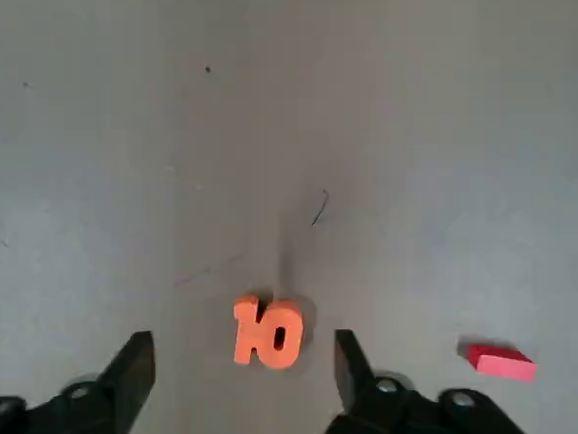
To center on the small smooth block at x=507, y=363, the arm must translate right.
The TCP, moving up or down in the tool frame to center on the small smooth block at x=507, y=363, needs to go 0.038 m down.
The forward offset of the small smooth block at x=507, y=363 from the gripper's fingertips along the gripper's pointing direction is 0.050 m.
